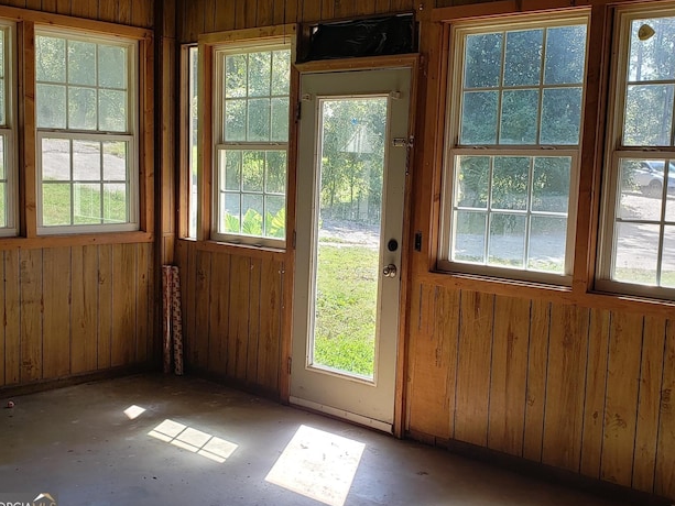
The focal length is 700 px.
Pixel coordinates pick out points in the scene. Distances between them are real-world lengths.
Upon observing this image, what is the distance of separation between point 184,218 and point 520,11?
2786mm

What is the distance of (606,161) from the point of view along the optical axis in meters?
3.26

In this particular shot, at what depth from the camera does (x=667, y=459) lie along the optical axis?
3.16 meters

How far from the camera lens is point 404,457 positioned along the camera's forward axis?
3695mm

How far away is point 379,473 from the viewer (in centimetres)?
348

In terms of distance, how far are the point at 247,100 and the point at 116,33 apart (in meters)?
1.01

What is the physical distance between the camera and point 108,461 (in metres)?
3.49

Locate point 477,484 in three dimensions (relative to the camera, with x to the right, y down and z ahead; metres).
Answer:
(0.68, 1.12, 3.39)

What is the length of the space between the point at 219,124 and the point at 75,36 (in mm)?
1072

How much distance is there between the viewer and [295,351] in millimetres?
4394

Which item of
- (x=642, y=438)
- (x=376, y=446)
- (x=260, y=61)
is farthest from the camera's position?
(x=260, y=61)

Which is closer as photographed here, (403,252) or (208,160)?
(403,252)

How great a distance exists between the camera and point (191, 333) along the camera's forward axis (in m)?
5.07

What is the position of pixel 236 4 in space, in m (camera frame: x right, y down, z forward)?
(-0.66, -1.62, 4.56)

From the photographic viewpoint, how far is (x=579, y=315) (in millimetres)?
3339

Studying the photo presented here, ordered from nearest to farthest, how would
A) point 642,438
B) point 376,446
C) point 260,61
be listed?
1. point 642,438
2. point 376,446
3. point 260,61

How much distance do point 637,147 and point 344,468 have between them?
2078 millimetres

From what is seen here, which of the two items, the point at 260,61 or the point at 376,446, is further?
the point at 260,61

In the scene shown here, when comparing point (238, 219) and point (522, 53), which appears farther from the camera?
point (238, 219)

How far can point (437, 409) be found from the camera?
383cm

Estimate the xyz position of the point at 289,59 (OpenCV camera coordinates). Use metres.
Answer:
(-0.30, -1.21, 4.37)

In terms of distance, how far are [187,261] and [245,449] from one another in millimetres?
1758

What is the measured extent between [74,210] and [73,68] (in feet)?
3.04
